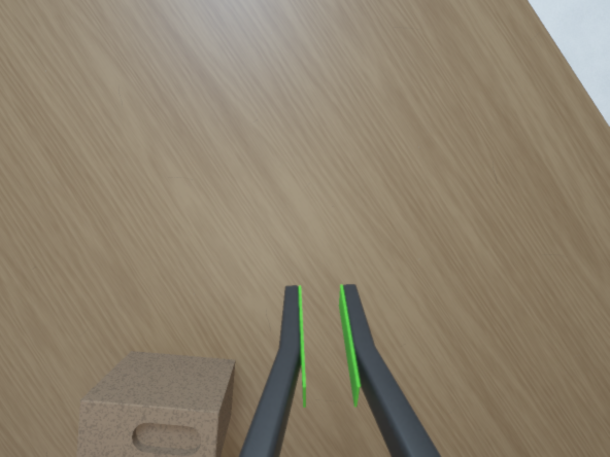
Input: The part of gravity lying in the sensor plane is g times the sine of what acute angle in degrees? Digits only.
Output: 5
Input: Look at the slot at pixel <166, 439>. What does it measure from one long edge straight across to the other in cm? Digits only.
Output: 1.4
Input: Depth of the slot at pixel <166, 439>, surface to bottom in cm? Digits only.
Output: 0.5
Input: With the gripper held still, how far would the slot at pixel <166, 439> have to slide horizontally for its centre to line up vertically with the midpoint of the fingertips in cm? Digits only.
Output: 9.9
